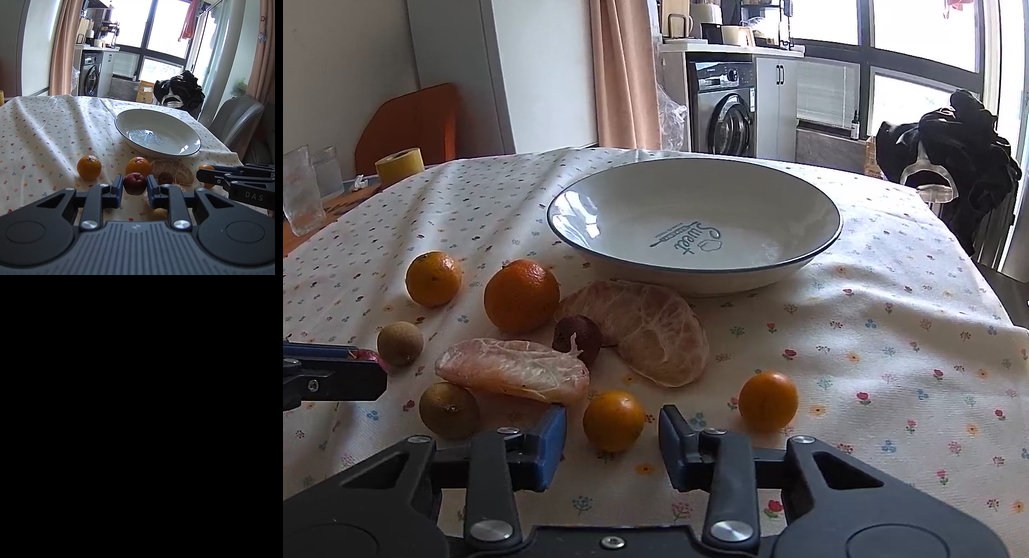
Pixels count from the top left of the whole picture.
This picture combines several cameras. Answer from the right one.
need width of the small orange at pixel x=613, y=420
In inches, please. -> 1.0 inches
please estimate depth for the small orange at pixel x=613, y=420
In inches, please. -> 6.2 inches
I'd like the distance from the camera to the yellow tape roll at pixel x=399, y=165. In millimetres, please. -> 564 millimetres
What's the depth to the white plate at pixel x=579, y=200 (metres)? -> 0.320 metres
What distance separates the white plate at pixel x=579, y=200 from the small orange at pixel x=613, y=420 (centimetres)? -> 21.2 centimetres
